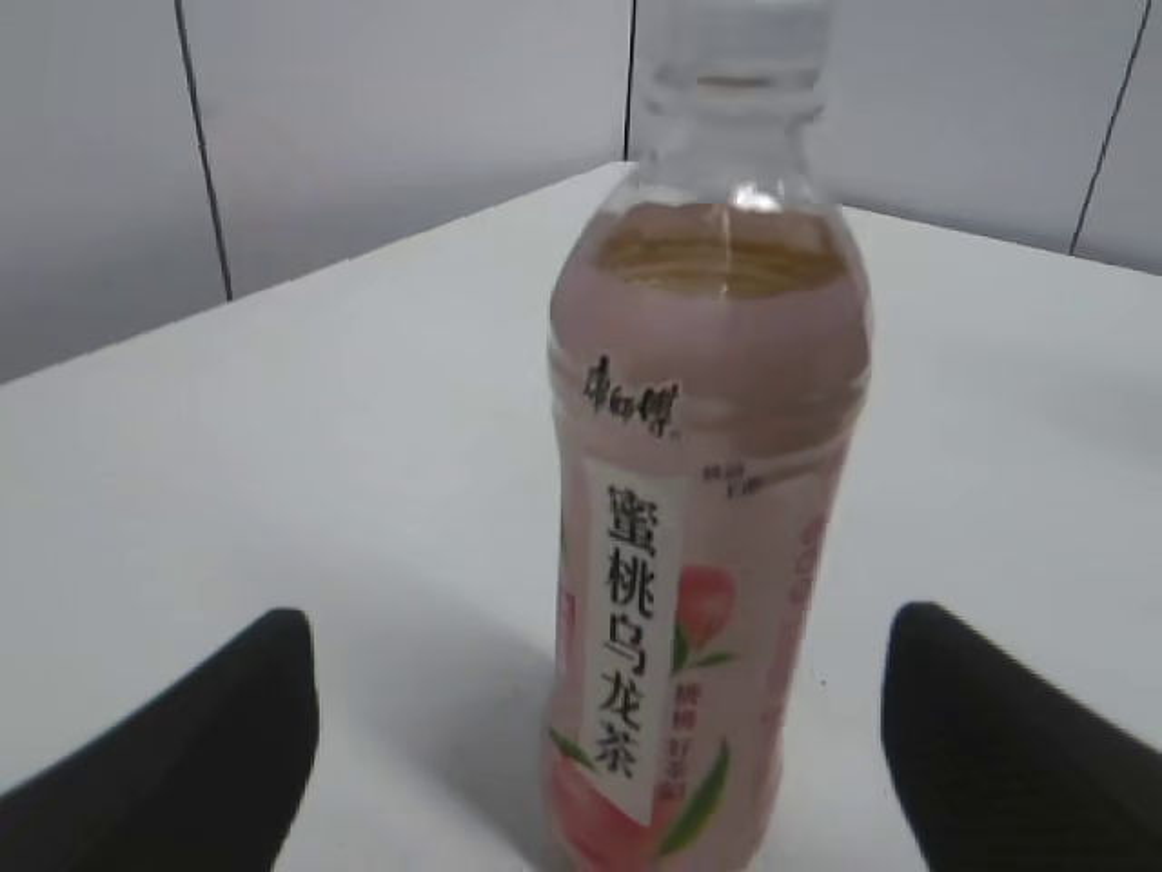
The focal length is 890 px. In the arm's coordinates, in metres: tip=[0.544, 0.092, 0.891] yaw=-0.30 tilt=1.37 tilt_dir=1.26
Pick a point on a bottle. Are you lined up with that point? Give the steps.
Bottle: pixel (707, 511)
Spot straight below the gripper: below the picture
Error right in the picture: about 0.022 m
Error up in the picture: about 0.049 m
Picture right, in the arm's axes = (cos(yaw), sin(yaw)) = (cos(-0.30), sin(-0.30)) = (0.955, -0.296)
Picture up, in the arm's axes = (-sin(yaw), cos(yaw)) = (0.296, 0.955)
Move = error right * picture right + error up * picture up = 0.022 * (0.955, -0.296) + 0.049 * (0.296, 0.955) = (0.036, 0.040) m
Target = tip + move = (0.544, 0.092) + (0.036, 0.040) = (0.580, 0.132) m
Length of the move = sqrt(0.036^2 + 0.040^2) = 0.054 m
Lined up (within 0.02 m)? 0.054 >= 0.02, so no
